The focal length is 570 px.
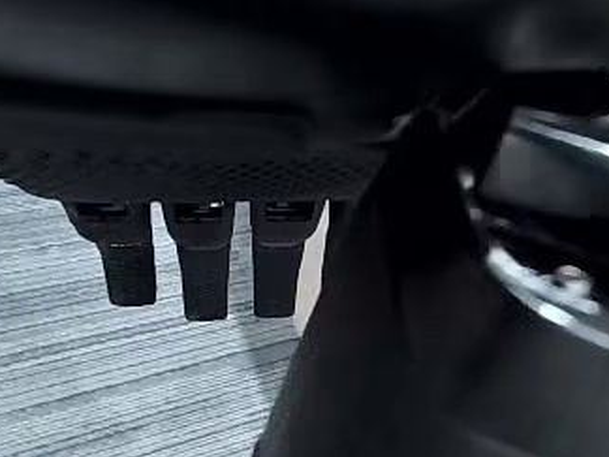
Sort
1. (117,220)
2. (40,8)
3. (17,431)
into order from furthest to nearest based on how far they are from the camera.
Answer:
(17,431), (117,220), (40,8)

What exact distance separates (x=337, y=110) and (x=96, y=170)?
36mm

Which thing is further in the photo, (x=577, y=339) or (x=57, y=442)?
(x=57, y=442)

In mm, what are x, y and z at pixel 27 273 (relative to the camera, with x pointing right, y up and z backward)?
(-309, -50, -611)

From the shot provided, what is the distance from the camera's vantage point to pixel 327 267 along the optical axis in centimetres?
7.8

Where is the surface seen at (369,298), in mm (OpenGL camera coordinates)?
(7, -8, -67)

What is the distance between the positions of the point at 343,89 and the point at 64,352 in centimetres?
61.7

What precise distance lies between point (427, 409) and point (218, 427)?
0.61 m

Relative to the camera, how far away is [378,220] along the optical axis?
0.07 metres

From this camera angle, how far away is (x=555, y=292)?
0.186 ft

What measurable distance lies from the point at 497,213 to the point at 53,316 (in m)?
0.63

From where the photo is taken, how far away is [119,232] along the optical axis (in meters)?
0.13

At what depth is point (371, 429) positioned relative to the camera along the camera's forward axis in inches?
2.59

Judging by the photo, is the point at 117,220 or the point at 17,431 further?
the point at 17,431

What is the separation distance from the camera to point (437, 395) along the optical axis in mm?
61

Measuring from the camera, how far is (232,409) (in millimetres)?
636

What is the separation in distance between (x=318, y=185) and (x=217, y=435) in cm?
59.4

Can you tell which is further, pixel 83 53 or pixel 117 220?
pixel 117 220

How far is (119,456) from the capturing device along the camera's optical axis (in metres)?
0.58

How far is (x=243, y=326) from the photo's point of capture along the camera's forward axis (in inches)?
26.46

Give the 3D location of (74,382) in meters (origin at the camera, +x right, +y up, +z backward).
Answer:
(-0.250, -0.167, -0.592)

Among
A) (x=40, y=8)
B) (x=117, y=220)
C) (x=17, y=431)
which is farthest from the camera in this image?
(x=17, y=431)

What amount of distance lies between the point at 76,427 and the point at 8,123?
60.1cm
